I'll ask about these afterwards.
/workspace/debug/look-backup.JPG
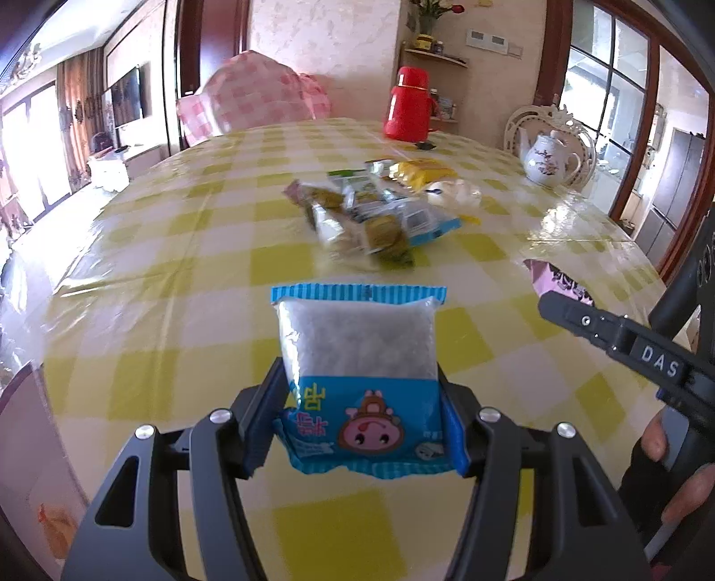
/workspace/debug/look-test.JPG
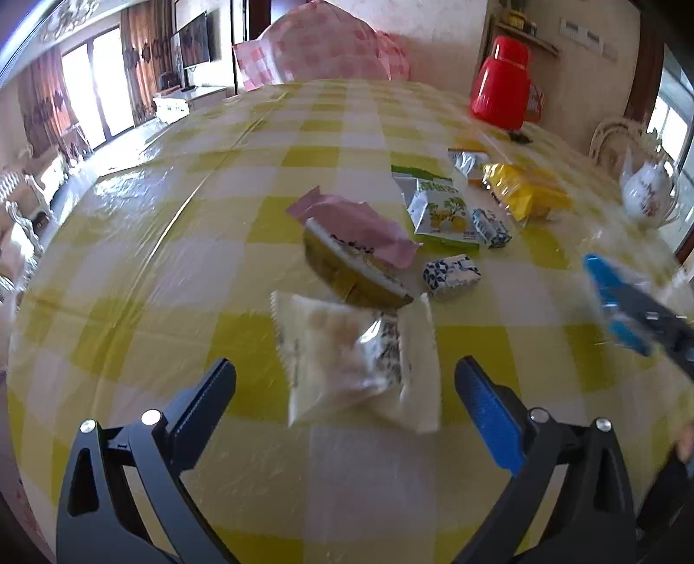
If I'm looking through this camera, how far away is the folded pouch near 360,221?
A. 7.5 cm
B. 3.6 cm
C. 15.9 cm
C
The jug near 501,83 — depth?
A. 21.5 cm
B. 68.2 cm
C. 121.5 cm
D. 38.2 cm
D
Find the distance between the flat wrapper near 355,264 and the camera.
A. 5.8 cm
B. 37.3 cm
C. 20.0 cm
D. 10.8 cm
D
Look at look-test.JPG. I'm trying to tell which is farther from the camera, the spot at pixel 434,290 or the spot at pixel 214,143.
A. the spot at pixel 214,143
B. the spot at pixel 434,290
A
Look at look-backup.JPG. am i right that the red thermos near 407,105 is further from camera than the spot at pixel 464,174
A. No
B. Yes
B
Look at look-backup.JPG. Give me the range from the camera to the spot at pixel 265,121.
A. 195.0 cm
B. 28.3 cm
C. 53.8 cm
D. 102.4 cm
D
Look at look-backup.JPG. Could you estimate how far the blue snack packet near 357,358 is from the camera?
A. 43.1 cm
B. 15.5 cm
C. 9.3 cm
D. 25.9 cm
C
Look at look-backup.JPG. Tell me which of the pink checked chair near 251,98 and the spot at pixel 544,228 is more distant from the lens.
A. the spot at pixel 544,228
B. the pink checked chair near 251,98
B
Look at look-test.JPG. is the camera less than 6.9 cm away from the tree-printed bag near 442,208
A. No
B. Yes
A
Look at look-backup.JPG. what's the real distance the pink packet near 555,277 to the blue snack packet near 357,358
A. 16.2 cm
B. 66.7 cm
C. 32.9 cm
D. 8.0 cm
A
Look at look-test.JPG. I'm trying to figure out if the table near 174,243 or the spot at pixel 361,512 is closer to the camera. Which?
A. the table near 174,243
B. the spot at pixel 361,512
B
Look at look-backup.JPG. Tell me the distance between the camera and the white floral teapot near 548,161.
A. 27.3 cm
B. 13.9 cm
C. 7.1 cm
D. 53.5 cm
D
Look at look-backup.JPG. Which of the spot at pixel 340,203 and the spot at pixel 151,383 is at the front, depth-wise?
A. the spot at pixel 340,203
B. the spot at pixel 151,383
B
